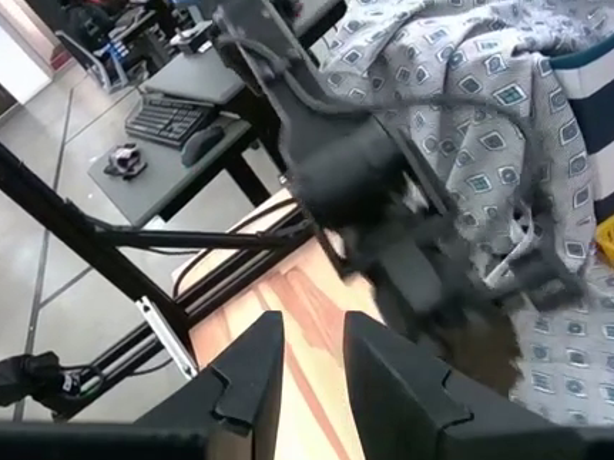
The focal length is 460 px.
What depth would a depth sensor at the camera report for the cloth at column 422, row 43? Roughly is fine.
It's 42cm away.
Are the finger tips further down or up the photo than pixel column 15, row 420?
In the photo, the finger tips appear further up.
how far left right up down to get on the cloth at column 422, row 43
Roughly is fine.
I'd say 13cm to the right and 8cm up.
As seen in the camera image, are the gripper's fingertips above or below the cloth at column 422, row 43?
In the camera image, the gripper's fingertips are below the cloth at column 422, row 43.
